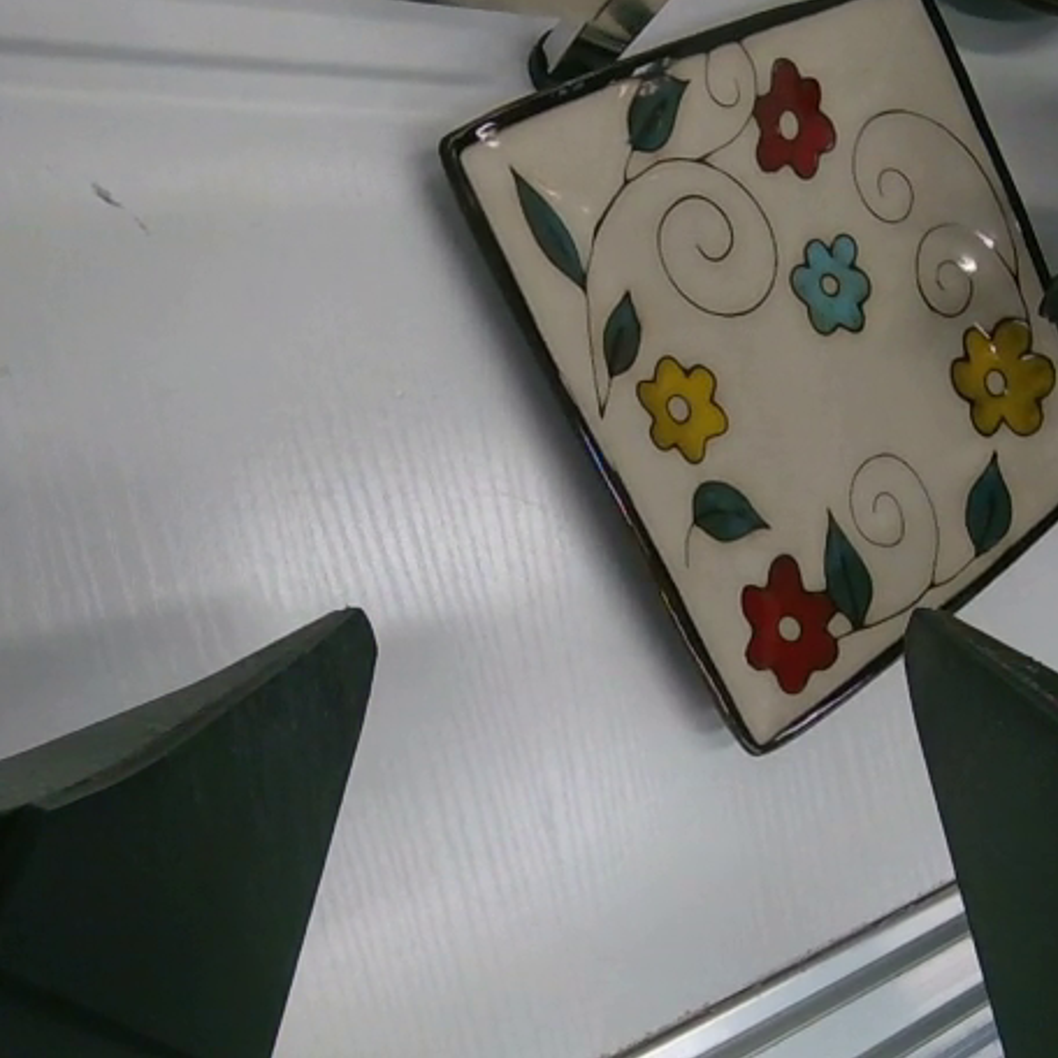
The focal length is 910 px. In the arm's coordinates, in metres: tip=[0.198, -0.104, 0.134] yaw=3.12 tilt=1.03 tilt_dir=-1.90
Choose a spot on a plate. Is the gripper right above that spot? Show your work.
Plate: pixel (792, 349)
Where the gripper would land: (441, 610)
Error right in the picture ≈ 0.120 m
Error up in the picture ≈ 0.090 m
Picture right, in the arm's axes = (cos(yaw), sin(yaw)) = (cos(3.12), sin(3.12)) = (-1.000, 0.022)
Picture up, in the arm's axes = (-sin(yaw), cos(yaw)) = (-0.022, -1.000)
Move = error right × picture right + error up × picture up = 0.120 × (-1.000, 0.022) + 0.090 × (-0.022, -1.000) = (-0.122, -0.087) m
New position = tip + move = (0.198, -0.104) + (-0.122, -0.087) = (0.076, -0.191) m
Length of the move = √((-0.122)² + (-0.087)²) = 0.150 m
Lined up (within 0.02 m)? 0.150 ≥ 0.02, so no
